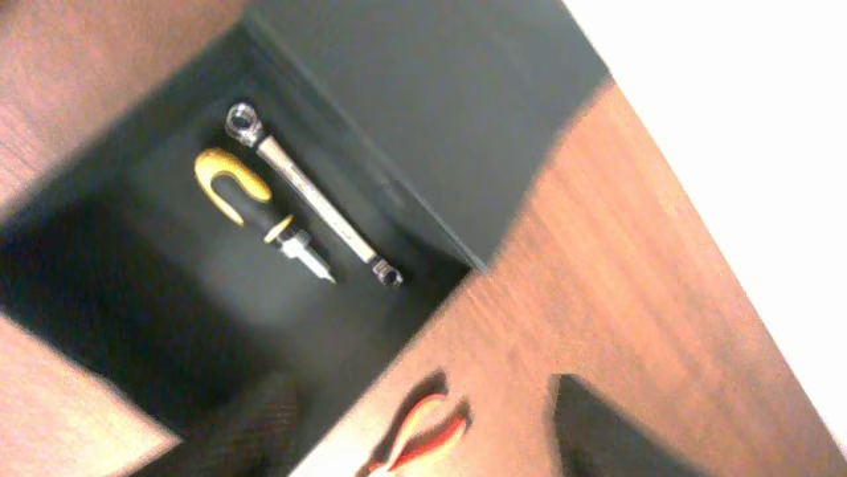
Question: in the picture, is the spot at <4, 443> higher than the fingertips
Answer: nope

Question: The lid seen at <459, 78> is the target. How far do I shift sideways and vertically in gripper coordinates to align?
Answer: right 2.8 centimeters; up 4.6 centimeters

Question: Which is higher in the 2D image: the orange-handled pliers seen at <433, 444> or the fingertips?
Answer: the fingertips

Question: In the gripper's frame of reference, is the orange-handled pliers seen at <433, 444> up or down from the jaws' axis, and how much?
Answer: down 22.6 centimeters

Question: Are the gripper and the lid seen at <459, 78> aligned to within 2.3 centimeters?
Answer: nope

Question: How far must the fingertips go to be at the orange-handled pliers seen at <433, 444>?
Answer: about 28.6 centimeters

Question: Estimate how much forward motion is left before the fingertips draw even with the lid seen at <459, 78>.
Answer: about 26.3 centimeters

